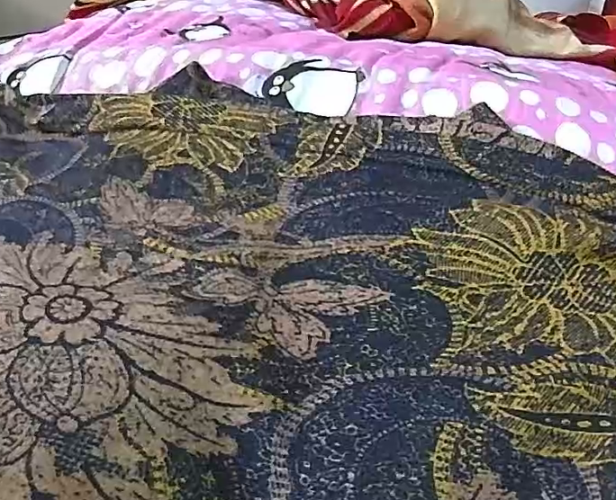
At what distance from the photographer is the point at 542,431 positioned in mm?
123

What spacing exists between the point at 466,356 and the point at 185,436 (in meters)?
0.077

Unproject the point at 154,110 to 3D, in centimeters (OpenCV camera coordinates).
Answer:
(-7.6, -7.2, 26.3)

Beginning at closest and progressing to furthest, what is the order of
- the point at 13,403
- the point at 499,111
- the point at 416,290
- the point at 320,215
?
1. the point at 13,403
2. the point at 416,290
3. the point at 320,215
4. the point at 499,111

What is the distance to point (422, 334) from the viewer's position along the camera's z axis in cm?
15.2

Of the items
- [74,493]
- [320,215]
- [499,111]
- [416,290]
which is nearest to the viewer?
[74,493]

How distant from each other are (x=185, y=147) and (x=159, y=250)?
0.242 feet

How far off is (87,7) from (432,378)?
0.438 meters

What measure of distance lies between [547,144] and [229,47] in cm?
18.6

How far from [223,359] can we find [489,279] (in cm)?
8.6

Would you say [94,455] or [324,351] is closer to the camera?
[94,455]

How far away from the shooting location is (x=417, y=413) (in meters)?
0.130

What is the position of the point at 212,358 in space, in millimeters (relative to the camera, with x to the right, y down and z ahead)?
(-26, 28, 144)

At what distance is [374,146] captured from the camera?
22.7 cm

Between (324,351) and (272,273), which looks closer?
(324,351)

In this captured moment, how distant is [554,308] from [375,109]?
0.460 ft

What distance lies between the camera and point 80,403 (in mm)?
129

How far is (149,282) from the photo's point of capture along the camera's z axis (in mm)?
171

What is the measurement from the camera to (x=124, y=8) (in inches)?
16.03

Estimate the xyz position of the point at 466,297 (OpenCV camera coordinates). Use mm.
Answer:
(48, 14, 164)

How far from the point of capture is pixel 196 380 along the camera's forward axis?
13.8 centimetres

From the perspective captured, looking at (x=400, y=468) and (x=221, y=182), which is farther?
(x=221, y=182)

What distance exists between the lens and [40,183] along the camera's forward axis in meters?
0.230
